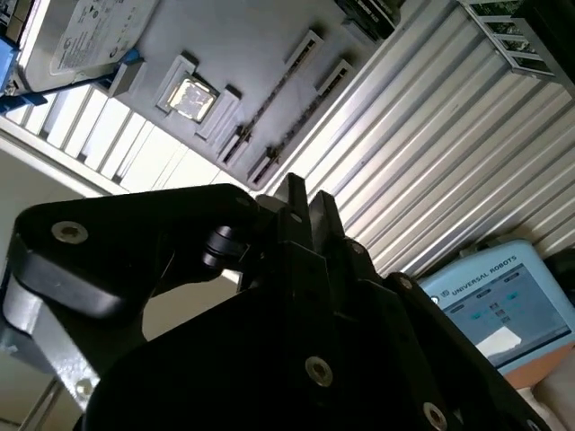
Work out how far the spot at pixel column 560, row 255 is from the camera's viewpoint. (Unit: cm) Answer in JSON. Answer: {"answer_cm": 43.1}
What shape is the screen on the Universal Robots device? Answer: It is rectangular.
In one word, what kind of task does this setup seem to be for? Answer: Assembly
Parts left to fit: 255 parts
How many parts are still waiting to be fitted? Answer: 255 parts
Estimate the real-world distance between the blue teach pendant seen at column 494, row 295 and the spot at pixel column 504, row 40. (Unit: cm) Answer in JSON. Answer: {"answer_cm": 28.1}
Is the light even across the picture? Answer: No, some of the slatted surface is very bright while the black gripper is in deep shadow.
